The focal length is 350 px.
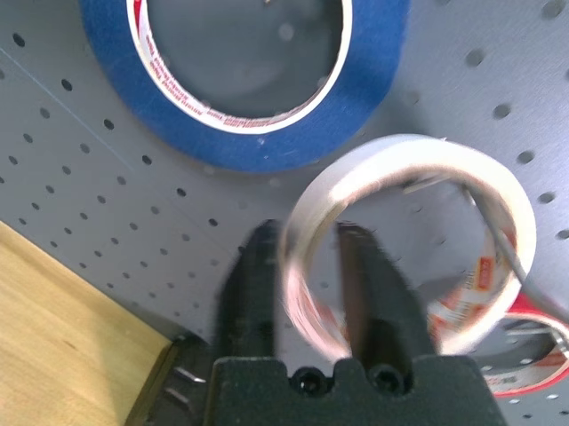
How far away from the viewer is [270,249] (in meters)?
0.103

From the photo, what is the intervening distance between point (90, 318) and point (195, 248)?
0.357 ft

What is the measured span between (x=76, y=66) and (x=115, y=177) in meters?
0.060

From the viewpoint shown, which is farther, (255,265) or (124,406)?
(124,406)

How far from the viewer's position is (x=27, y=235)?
245 mm

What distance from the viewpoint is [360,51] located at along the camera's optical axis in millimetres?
125

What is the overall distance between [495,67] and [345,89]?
0.056m

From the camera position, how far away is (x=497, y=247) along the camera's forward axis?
0.135 metres

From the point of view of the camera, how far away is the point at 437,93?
0.139m

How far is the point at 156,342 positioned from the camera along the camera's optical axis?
0.287m

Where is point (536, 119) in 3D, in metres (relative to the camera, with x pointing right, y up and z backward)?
(0.101, 0.036, -0.137)

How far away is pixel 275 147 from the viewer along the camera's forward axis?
0.501 feet

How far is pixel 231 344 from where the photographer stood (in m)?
0.075

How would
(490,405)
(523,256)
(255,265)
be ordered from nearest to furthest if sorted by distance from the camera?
(490,405) < (255,265) < (523,256)

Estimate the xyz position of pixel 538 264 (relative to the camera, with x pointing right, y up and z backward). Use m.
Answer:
(0.132, -0.027, -0.177)

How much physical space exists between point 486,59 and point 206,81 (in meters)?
0.110

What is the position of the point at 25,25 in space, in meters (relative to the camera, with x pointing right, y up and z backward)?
(-0.113, 0.083, -0.155)

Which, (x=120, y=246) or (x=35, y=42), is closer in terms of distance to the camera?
(x=35, y=42)

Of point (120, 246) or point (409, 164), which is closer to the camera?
point (409, 164)

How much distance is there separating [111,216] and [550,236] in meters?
0.240

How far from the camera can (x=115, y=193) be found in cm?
20.5

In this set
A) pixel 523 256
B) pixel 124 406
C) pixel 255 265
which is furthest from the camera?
pixel 124 406

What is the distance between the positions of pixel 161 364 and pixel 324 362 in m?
0.126
